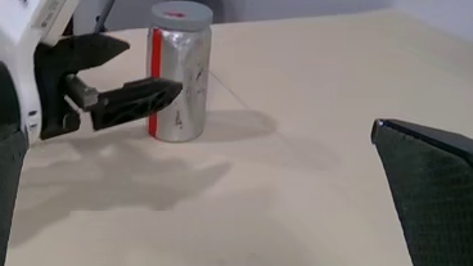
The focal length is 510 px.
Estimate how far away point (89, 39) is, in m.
0.334
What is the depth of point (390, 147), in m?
0.096
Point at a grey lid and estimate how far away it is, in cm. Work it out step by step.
Pixel: (170, 14)
Opposite edges: (152, 13), (212, 17)
Span in pixels = sqrt((212 - 152)^2 + (17 - 13)^2) = 60 px
Actual span ≈ 4.6 cm
Depth = focal length * actual span / span in pixels = 510 * 4.6 / 60 = 39.1 cm
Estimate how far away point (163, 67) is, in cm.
39.3
